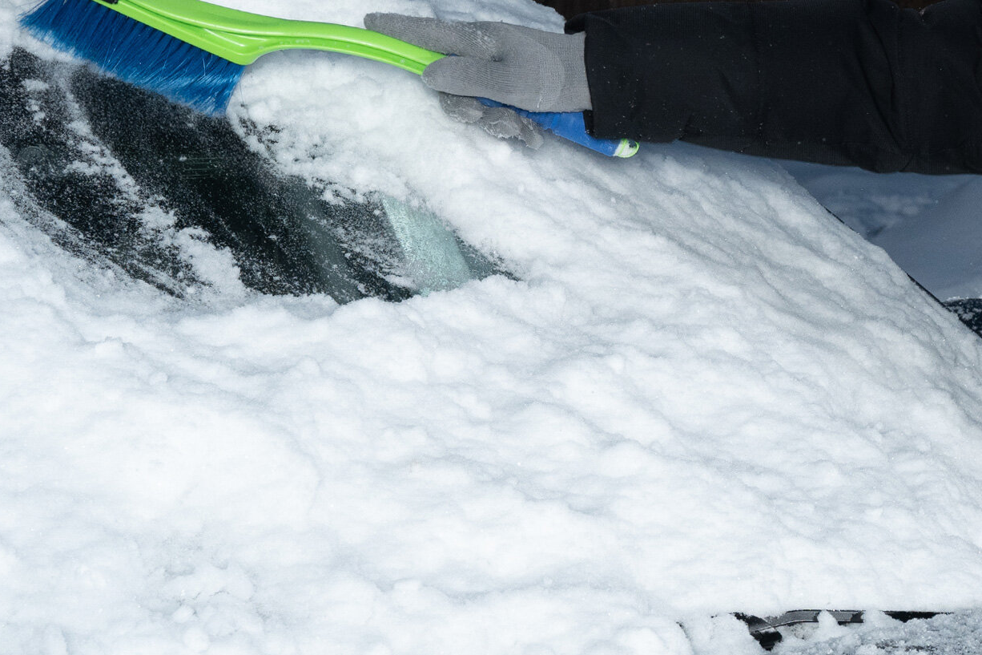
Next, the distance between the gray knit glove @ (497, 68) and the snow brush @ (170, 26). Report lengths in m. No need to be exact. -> 0.26 m
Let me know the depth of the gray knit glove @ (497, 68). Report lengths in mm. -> 1543 mm
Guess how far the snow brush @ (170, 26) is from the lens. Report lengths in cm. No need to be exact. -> 156 cm
